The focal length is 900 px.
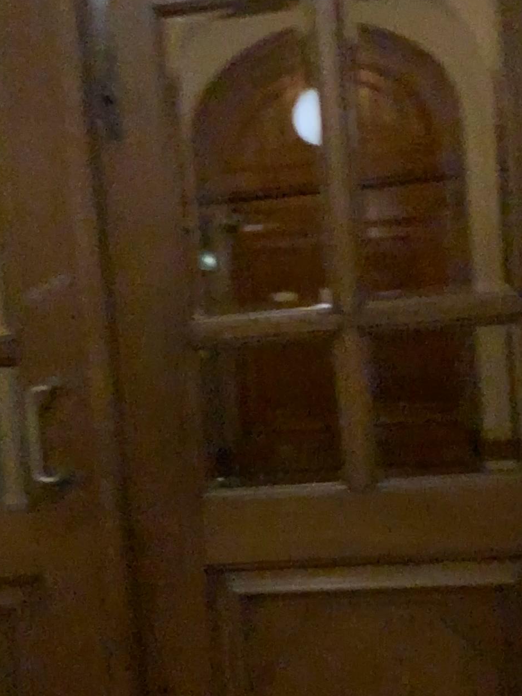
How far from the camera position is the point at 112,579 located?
195 cm

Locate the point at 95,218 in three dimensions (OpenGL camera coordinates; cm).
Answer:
(-36, 28, -196)

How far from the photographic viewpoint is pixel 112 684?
6.44ft

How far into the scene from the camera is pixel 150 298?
192 centimetres

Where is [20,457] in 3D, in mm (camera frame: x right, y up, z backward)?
(-514, -235, -1924)

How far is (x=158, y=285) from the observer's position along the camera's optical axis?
1932 mm

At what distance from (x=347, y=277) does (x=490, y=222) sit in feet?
1.00

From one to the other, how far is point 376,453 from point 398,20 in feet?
2.96

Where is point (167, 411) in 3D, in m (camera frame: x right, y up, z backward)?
(-0.20, -0.14, -1.95)

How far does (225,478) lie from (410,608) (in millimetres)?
485

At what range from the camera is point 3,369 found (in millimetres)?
1941

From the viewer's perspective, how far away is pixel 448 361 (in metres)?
1.87

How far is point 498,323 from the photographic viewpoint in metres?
1.81

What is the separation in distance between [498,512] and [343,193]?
731 millimetres

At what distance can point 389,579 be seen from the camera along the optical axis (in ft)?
6.23

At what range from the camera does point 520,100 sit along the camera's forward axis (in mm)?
1798

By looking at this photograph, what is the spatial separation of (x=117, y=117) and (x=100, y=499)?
32.3 inches

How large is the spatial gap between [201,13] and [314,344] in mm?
745
